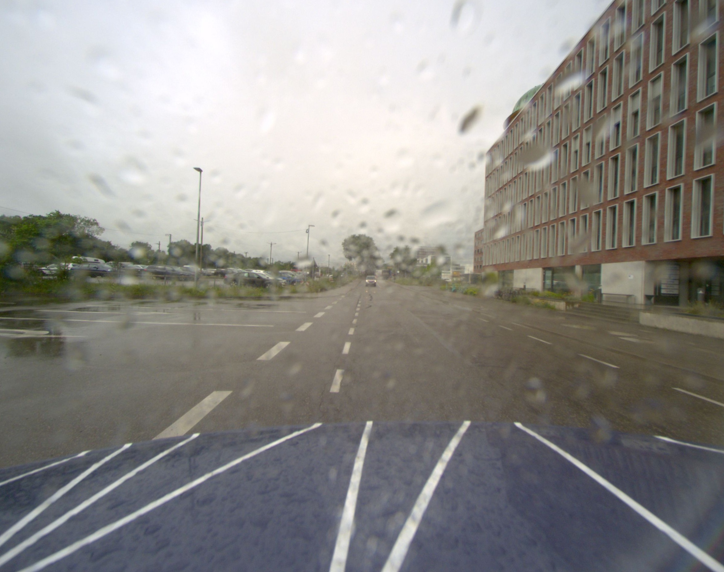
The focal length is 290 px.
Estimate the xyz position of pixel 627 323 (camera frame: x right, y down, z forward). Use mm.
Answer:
(11928, 1653, 12665)

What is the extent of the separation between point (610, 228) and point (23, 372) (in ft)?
89.0

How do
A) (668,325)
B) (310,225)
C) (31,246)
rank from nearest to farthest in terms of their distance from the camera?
(668,325) < (31,246) < (310,225)

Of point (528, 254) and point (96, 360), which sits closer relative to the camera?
point (96, 360)

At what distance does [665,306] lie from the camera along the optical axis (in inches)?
606

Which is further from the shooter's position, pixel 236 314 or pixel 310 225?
pixel 310 225

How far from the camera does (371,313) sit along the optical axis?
41.0 ft

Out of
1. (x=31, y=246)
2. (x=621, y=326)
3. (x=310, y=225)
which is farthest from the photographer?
(x=310, y=225)

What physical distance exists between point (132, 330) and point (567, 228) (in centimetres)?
2888

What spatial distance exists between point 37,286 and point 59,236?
3.26m

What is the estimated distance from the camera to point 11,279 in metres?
17.6

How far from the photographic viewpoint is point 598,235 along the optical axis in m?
20.3

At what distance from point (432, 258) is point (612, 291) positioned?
171ft

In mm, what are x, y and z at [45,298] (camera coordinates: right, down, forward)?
(-18277, 677, 17301)

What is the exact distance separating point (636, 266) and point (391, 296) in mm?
15592

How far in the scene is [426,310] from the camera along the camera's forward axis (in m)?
14.2

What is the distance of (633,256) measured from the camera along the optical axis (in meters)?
17.3

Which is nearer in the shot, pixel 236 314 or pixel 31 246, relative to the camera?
pixel 236 314

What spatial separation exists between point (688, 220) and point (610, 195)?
5734 millimetres

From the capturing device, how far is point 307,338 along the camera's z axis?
26.0 ft

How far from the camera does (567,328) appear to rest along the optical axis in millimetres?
10919

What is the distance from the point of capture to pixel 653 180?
1621 cm

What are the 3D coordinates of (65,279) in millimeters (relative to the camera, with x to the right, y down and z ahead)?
(-19113, -478, 19237)
